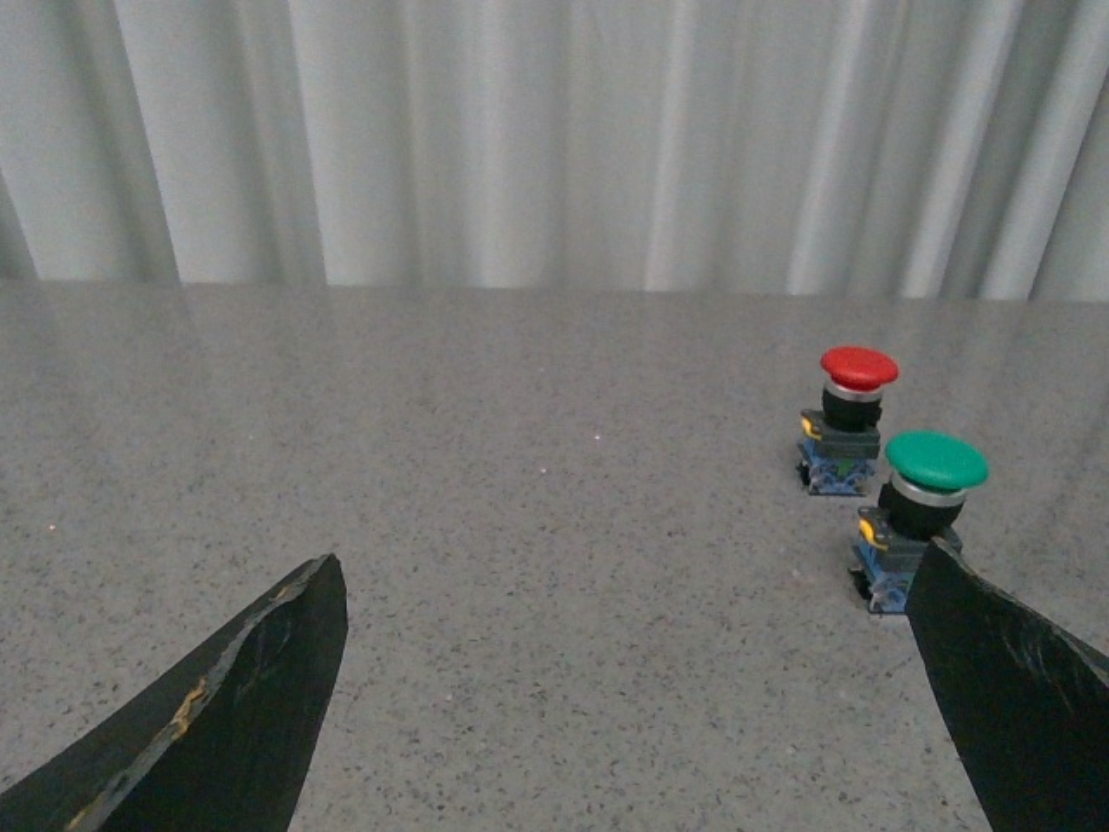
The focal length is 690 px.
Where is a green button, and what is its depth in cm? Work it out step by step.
Location: (938, 460)
Edge pixels: (891, 461), (986, 461)
Size in pixels = 986 - 891 = 95 px
Real size ~ 3.6 cm
Distance = focal length * real size / size in pixels = 690 * 3.6 / 95 = 26.1 cm
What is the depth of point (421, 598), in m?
0.309
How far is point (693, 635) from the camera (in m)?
0.291
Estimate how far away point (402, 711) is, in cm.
25.7
